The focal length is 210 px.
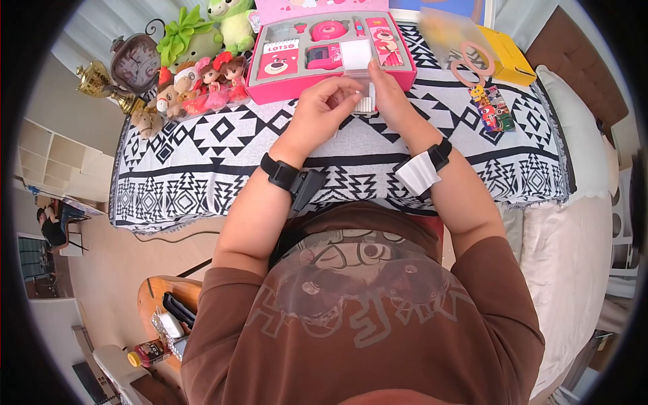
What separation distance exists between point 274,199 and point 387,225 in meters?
0.23

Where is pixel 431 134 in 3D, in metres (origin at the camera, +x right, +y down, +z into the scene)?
(0.150, -0.101, 0.274)

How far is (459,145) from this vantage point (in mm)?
337

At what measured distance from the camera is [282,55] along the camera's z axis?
34.0 centimetres

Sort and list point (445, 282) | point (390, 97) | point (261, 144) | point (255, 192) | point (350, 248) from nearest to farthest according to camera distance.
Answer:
point (445, 282) → point (390, 97) → point (255, 192) → point (350, 248) → point (261, 144)

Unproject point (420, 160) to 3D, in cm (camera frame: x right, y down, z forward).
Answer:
(13.3, -6.2, 28.4)

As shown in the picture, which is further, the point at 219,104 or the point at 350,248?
the point at 219,104

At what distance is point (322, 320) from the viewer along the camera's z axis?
20.8 centimetres

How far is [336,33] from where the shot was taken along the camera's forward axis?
33.1 cm

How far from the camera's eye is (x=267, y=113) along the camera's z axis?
380 millimetres

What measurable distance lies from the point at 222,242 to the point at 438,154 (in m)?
0.37

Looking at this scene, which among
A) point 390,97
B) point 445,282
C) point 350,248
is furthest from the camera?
point 350,248

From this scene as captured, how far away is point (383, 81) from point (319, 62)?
14.7 centimetres

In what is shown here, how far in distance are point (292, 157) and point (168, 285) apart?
1.516 ft

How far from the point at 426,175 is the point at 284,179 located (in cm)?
21.0

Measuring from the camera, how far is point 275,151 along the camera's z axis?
290 mm

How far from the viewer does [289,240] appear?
1.306 ft

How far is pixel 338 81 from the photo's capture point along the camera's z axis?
0.794 ft

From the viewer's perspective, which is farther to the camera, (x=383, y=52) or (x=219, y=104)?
(x=219, y=104)

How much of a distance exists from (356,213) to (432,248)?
19.0cm

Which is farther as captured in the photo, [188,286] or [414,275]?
[188,286]

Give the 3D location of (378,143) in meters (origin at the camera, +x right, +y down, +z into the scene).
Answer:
(0.083, -0.103, 0.351)

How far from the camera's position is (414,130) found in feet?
0.91
